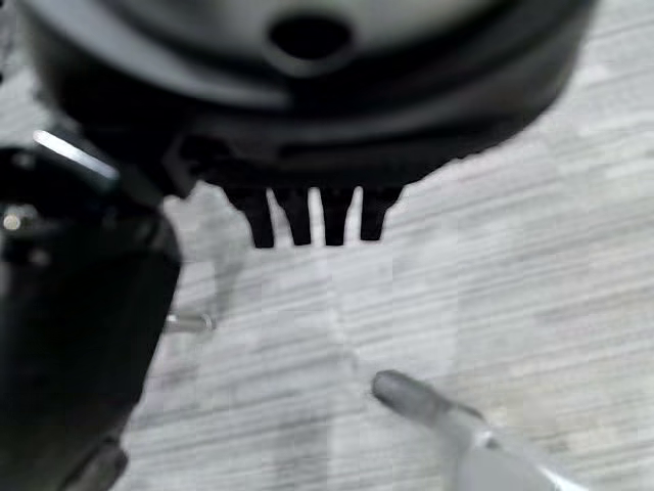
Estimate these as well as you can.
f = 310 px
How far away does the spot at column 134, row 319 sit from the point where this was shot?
7.3 cm
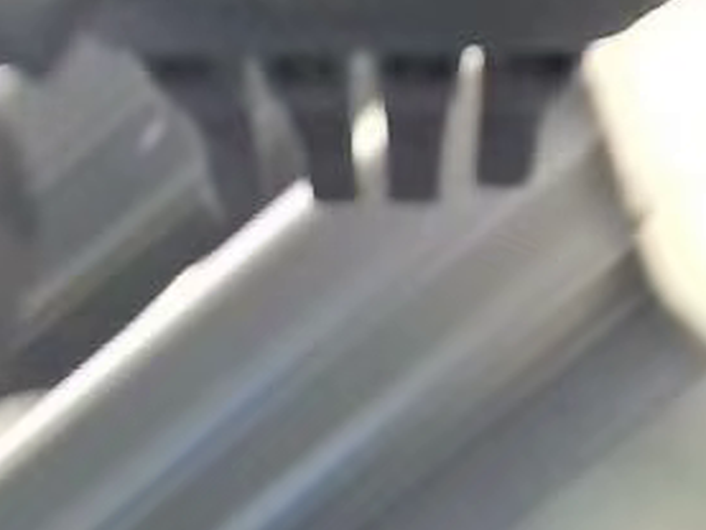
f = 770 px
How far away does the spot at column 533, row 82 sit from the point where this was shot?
9.7 cm
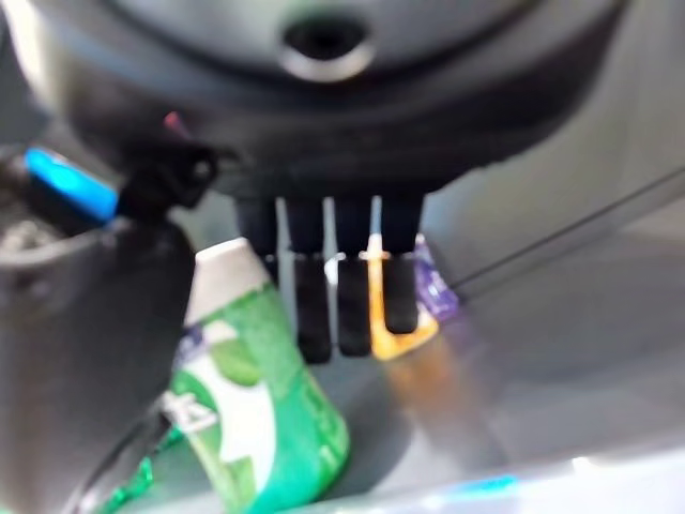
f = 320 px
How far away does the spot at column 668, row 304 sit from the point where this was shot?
12.1 cm
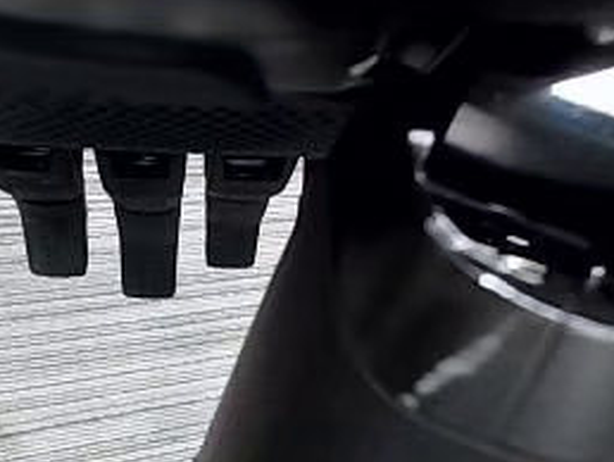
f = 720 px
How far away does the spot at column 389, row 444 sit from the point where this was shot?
8.2 cm
